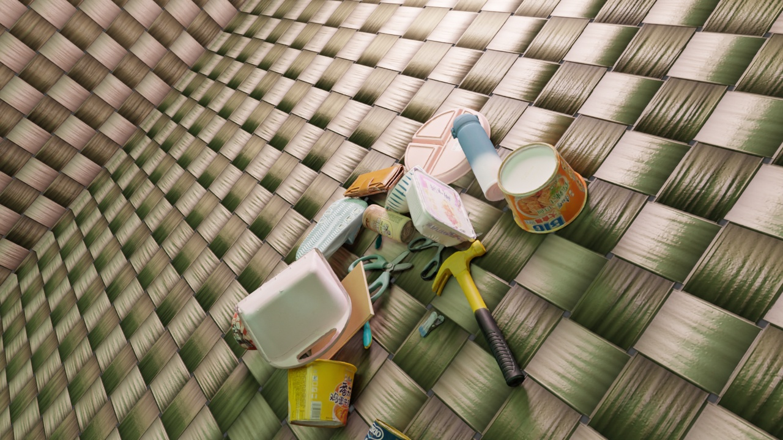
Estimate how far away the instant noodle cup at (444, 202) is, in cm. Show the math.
Edges: (417, 167), (450, 246)
True size across the line of sight ~ 17.7 cm
Apparent size = sqrt((450 - 417)**2 + (246 - 167)**2) = 86 px
Focal length ~ 560 px
Distance from the camera = focal length * true size / apparent size = 560 * 17.7 / 86 = 115.3 cm
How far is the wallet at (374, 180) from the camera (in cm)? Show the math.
Edges: (344, 192), (402, 174)
True size across the line of sight ~ 15.0 cm
Apparent size = sqrt((402 - 344)**2 + (192 - 174)**2) = 61 px
Distance from the camera = focal length * true size / apparent size = 560 * 15.0 / 61 = 137.7 cm
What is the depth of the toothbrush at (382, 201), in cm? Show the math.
Edges: (384, 192), (376, 249)
True size across the line of sight ~ 13.5 cm
Apparent size = sqrt((384 - 376)**2 + (249 - 192)**2) = 58 px
Distance from the camera = focal length * true size / apparent size = 560 * 13.5 / 58 = 130.3 cm
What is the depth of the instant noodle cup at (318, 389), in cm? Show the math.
Edges: (287, 393), (351, 393)
True size across the line of sight ~ 12.2 cm
Apparent size = 351 - 287 = 64 px
Distance from the camera = focal length * true size / apparent size = 560 * 12.2 / 64 = 106.8 cm
